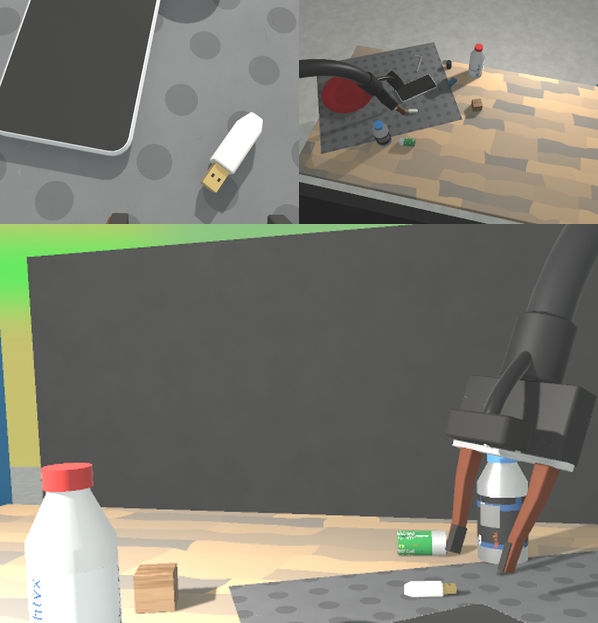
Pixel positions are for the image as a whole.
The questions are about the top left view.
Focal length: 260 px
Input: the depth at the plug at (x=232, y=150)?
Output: That's 4.9 inches.
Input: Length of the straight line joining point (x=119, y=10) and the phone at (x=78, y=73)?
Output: About 1.7 inches.
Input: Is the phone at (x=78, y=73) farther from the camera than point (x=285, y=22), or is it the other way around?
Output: The more distant is point (x=285, y=22).
